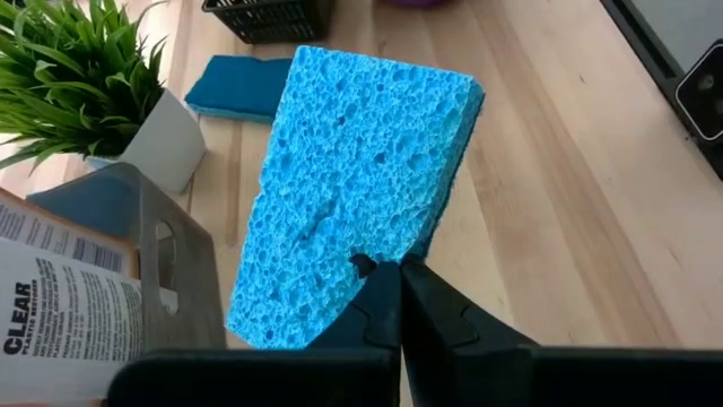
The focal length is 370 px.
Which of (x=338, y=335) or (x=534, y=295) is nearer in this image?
(x=338, y=335)

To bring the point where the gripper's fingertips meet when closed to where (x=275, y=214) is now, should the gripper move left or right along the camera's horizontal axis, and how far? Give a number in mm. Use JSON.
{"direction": "left", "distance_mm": 42}

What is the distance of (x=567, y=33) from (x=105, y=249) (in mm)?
362

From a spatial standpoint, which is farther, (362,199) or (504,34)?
(504,34)

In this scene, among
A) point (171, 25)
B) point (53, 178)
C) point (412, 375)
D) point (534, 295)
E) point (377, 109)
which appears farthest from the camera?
point (171, 25)

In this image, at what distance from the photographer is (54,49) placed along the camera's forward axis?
193mm

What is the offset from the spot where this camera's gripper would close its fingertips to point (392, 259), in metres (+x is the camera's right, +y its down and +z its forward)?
(-0.002, -0.004, -0.005)

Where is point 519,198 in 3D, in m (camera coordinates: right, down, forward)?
(0.102, -0.006, 0.240)

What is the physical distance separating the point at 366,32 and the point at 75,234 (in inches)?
10.99

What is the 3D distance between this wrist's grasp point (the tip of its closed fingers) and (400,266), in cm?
1.1

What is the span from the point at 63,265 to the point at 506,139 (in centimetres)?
26.8

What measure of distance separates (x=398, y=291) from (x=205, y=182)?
26.7 centimetres

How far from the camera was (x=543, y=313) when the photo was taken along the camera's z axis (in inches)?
8.16

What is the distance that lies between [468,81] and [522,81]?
21.3 cm

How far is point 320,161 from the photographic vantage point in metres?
0.120

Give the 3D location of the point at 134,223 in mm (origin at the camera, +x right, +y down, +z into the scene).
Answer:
(-142, 10, 225)

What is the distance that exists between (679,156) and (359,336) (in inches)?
10.45

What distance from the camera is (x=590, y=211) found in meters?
0.226

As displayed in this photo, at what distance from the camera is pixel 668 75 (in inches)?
9.96

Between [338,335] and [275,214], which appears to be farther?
[275,214]

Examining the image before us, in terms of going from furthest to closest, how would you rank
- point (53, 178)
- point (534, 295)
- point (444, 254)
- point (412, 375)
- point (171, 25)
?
point (171, 25) → point (53, 178) → point (444, 254) → point (534, 295) → point (412, 375)

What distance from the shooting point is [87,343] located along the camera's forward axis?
15.6cm

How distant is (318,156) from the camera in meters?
0.121

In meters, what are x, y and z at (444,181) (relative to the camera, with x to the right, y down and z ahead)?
(0.022, -0.007, 0.103)

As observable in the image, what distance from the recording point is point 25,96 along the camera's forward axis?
0.639 feet

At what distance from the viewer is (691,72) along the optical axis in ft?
0.723

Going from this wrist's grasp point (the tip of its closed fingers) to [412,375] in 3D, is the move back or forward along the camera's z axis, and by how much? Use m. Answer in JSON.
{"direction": "back", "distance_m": 0.023}
